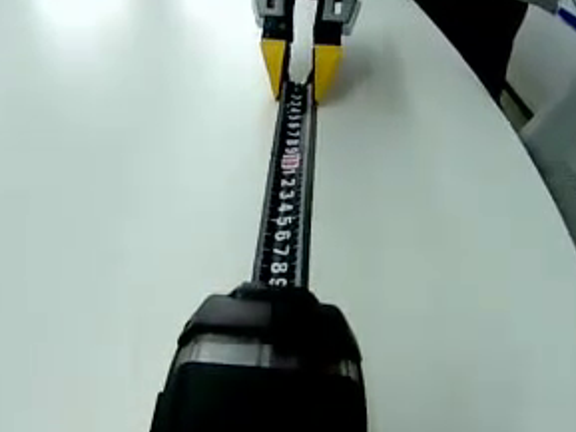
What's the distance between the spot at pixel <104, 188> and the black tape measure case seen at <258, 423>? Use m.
0.198
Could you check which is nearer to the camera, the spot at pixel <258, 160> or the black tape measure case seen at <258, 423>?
black tape measure case seen at <258, 423>
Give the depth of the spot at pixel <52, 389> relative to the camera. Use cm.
14.3
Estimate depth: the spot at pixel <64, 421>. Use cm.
13.4
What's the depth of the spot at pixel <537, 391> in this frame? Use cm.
16.4
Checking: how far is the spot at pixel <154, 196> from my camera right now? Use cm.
23.2
